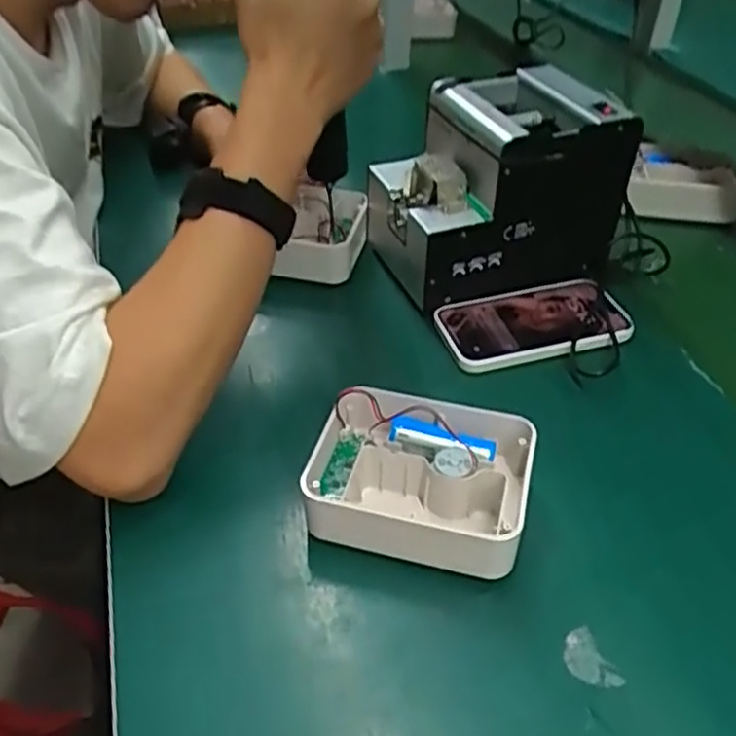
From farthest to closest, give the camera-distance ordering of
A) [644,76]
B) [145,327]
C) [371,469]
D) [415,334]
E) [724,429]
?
[644,76], [415,334], [724,429], [371,469], [145,327]

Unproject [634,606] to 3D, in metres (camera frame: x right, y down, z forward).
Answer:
(0.147, 0.132, 0.395)

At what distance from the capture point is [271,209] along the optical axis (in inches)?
17.27

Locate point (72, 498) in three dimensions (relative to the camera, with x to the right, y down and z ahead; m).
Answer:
(-0.261, 0.116, 0.631)

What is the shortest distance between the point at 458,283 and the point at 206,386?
0.811 ft

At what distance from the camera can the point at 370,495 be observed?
0.45 m

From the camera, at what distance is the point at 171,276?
40.2cm

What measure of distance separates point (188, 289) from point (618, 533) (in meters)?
0.29

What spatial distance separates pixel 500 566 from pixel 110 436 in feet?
0.75

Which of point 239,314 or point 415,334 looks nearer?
point 239,314

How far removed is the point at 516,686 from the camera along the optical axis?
364mm

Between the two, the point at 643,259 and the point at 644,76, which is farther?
the point at 644,76

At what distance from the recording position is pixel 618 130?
1.766ft

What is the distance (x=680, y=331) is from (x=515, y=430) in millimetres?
235

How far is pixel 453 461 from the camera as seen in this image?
0.42 meters

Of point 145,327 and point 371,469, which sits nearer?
point 145,327

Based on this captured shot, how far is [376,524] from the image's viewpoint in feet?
1.31

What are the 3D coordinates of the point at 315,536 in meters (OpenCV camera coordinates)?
(-0.031, 0.100, 0.423)

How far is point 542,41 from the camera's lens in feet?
3.68

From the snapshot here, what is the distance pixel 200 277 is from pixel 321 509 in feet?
0.48

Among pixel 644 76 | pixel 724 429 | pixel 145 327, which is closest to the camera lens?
pixel 145 327

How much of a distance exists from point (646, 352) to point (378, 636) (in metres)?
0.32

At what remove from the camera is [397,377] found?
58.0 centimetres
